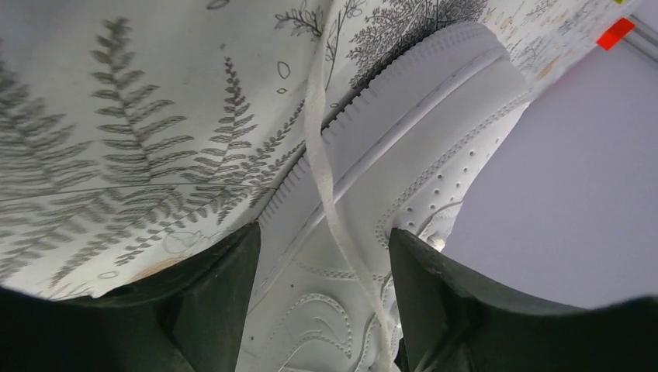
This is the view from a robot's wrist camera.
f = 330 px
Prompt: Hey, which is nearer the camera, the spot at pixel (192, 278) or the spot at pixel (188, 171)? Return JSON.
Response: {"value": "spot at pixel (192, 278)"}

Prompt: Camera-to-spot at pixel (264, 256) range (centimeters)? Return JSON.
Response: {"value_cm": 17.6}

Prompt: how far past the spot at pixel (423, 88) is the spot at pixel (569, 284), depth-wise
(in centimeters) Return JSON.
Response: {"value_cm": 52.7}

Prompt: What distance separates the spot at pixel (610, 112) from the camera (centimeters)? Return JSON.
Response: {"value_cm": 64.7}

